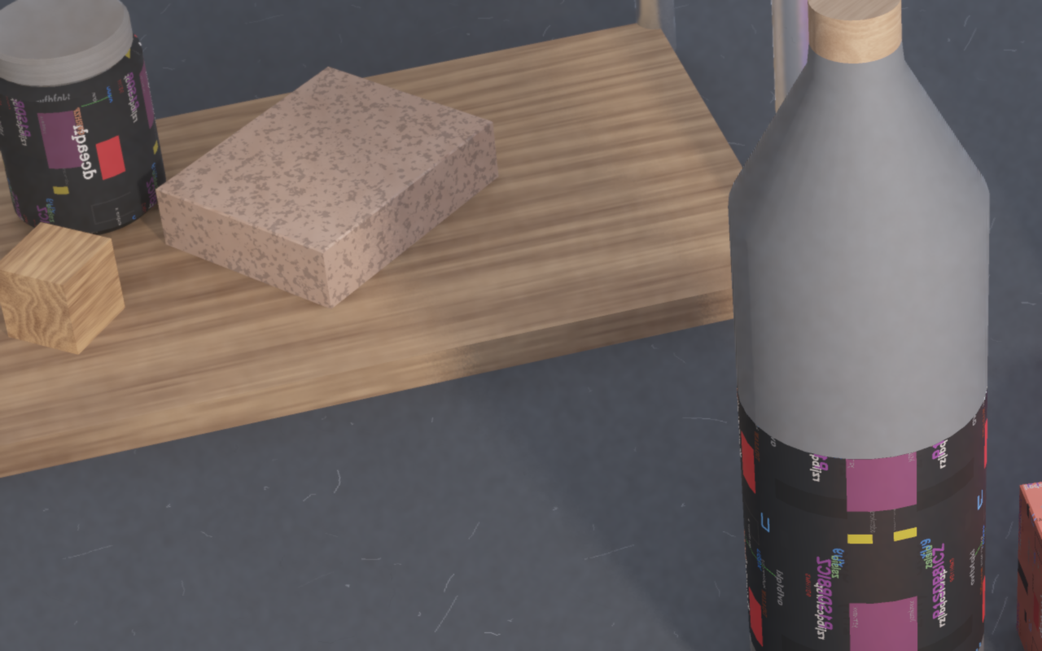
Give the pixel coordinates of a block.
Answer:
(59, 288)

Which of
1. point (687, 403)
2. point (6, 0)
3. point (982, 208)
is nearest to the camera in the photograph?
point (982, 208)

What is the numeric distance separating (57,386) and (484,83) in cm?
30.1

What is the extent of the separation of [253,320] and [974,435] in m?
0.424

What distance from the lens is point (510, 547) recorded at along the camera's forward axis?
1.205 m

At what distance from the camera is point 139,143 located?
1374 mm

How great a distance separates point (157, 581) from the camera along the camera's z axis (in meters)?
1.207

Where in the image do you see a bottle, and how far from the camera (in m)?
(861, 355), 0.962 m

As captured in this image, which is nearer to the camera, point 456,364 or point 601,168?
point 456,364

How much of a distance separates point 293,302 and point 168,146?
0.160m

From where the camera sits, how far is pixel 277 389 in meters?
1.282

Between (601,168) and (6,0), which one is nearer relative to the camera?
(601,168)

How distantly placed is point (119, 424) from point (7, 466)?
0.052 m

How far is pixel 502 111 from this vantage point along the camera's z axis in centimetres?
145.0

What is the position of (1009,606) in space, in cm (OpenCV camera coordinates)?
(19.4, 11.2, 115.0)

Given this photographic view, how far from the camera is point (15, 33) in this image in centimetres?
135.2

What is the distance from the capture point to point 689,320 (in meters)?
1.316

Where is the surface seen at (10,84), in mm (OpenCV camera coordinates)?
(-237, -112, 1345)

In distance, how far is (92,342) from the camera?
1320 millimetres
